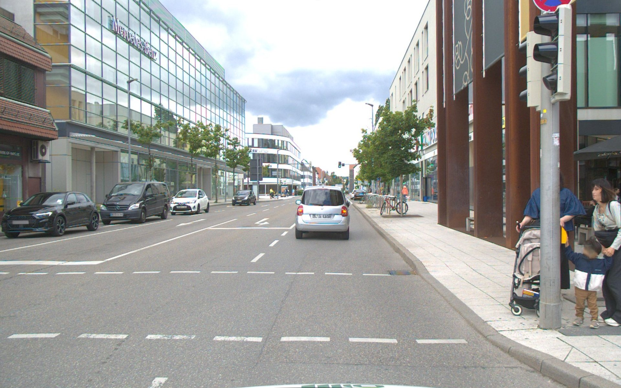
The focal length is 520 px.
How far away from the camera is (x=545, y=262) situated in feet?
20.1

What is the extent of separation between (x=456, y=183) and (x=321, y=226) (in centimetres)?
624

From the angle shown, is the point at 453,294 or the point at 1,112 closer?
the point at 453,294

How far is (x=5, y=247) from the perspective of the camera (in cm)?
1354

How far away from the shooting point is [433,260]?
33.7 feet

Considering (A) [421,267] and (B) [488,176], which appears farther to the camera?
(B) [488,176]

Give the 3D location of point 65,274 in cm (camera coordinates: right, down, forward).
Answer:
(-451, 143, 942)

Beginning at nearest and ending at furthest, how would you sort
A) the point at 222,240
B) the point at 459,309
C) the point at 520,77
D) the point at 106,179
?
the point at 459,309 < the point at 520,77 < the point at 222,240 < the point at 106,179

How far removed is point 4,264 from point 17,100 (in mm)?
15088

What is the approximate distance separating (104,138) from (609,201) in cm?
3381

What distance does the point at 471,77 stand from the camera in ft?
55.5

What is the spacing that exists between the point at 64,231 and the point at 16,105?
8.29 m

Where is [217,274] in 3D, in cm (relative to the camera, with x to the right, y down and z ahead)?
(-170, 138, 908)

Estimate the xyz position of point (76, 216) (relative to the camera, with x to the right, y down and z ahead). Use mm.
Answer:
(-8328, 839, 18205)

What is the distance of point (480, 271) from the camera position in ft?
30.2

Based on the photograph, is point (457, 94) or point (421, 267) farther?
point (457, 94)

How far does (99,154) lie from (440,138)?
97.2 feet

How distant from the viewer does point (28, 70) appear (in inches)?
977

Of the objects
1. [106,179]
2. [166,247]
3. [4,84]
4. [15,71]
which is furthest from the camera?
[106,179]

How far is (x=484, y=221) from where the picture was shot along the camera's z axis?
49.7 ft

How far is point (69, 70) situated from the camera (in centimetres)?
3904

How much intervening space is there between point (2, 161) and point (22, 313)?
18.4 m

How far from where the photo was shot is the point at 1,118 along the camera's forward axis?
2021 centimetres
